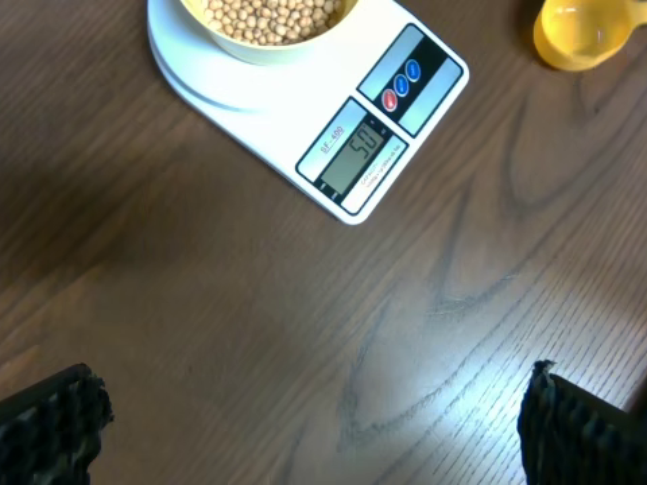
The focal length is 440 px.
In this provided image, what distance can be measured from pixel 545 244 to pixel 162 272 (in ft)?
0.94

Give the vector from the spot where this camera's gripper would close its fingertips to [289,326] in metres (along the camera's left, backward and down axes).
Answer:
(0.023, -0.218, 0.026)

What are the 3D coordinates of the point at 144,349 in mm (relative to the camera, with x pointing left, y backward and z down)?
(125, -303, 75)

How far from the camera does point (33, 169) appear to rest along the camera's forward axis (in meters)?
0.31

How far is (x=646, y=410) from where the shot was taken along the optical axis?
12.72 inches

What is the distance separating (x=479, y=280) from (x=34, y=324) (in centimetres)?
31.9

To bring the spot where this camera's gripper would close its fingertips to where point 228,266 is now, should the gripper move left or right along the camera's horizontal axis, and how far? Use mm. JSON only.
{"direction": "left", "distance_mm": 66}

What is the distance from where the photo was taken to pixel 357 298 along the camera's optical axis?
31.9 cm

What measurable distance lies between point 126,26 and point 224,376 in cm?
26.9

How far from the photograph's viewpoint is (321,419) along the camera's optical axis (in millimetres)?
309

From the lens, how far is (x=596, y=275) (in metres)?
0.34

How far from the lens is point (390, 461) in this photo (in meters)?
0.31

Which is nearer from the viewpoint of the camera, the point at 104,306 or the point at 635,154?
the point at 104,306

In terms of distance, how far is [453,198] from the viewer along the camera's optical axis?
0.33 metres

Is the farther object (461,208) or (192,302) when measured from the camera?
(461,208)

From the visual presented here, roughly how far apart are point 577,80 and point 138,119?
34.3cm

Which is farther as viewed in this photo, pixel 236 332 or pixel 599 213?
pixel 599 213

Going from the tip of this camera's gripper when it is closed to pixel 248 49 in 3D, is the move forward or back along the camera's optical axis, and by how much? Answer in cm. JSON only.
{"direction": "forward", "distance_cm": 15.8}

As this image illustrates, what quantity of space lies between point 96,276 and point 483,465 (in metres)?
0.31

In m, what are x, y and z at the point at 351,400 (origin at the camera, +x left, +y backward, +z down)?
(-0.020, -0.312, 0.113)

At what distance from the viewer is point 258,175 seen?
32.2 cm

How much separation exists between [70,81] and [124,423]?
0.816 ft

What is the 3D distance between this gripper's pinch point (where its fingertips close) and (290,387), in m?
0.23

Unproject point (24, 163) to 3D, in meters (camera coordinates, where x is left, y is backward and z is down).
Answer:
(0.214, -0.309, -0.056)

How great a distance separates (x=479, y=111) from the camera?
34.1 cm
